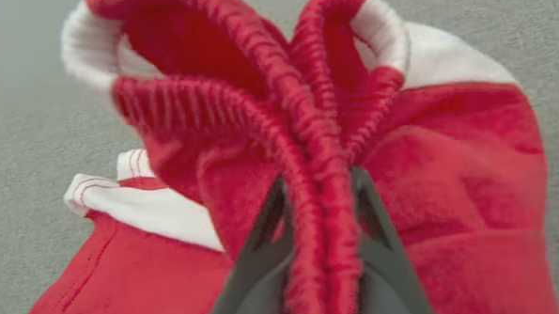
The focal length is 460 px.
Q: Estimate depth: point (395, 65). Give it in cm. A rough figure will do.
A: roughly 11 cm
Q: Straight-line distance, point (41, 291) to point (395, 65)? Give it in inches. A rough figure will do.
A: roughly 9 in
